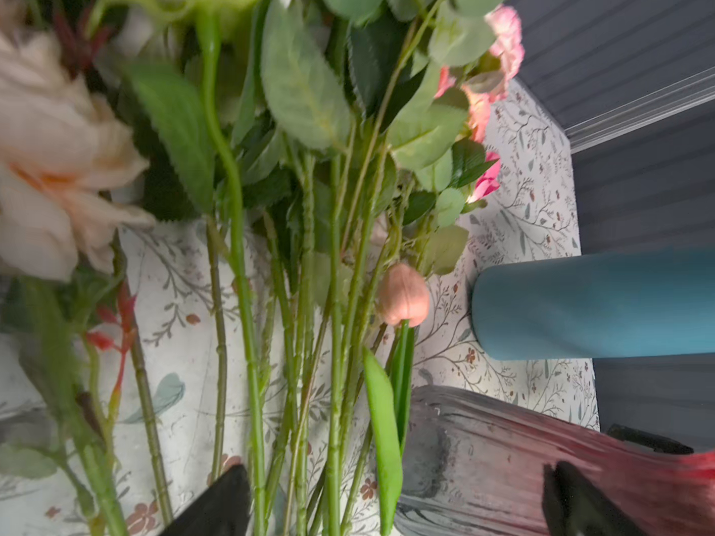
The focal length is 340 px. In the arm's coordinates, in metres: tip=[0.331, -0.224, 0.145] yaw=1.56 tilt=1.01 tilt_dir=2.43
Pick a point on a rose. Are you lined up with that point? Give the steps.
Rose: pixel (12, 128)
Spot straight below the gripper: (257, 437)
Gap right in the image ≈ -0.090 m
Gap up in the image ≈ 0.086 m
Image right, in the arm's axes = (cos(yaw), sin(yaw)) = (cos(1.56), sin(1.56)) = (0.011, 1.000)
Image up, in the arm's axes = (-sin(yaw), cos(yaw)) = (-1.000, 0.011)
Move = gap right · image right + gap up · image up = -0.090 · (0.011, 1.000) + 0.086 · (-1.000, 0.011) = (-0.087, -0.089) m
Target = tip + move = (0.331, -0.224) + (-0.087, -0.089) = (0.244, -0.313) m
Length of the move = √((-0.087)² + (-0.089)²) = 0.124 m
Lined up (within 0.02 m)? 0.124 ≥ 0.02, so no
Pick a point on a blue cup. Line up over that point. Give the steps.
Blue cup: pixel (672, 300)
Spot straight below the gripper: (257, 437)
Gap right in the image ≈ 0.228 m
Gap up in the image ≈ 0.073 m
Image right, in the arm's axes = (cos(yaw), sin(yaw)) = (cos(1.56), sin(1.56)) = (0.011, 1.000)
Image up, in the arm's axes = (-sin(yaw), cos(yaw)) = (-1.000, 0.011)
Move = gap right · image right + gap up · image up = 0.228 · (0.011, 1.000) + 0.073 · (-1.000, 0.011) = (-0.070, 0.229) m
Target = tip + move = (0.331, -0.224) + (-0.070, 0.229) = (0.261, 0.005) m
Length of the move = √((-0.070)² + 0.229²) = 0.239 m
Lined up before moving (within 0.02 m)? 0.239 ≥ 0.02, so no
